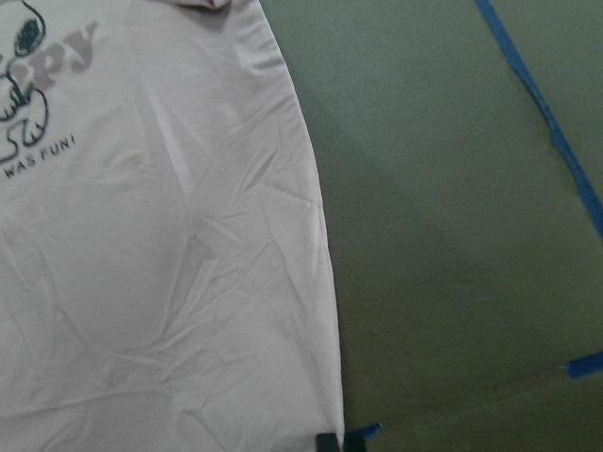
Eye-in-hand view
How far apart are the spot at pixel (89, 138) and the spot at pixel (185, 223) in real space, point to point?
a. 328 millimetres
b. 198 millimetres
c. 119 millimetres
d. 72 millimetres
c.

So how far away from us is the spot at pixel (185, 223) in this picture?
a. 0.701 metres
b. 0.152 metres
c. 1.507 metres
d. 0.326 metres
d.

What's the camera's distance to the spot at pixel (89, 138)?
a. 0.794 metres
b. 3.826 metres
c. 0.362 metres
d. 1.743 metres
c.

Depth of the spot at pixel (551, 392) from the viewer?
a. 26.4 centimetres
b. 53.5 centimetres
a.

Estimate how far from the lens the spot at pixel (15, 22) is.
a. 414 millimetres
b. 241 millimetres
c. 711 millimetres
a.

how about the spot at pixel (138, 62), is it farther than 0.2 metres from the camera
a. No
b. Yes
b.

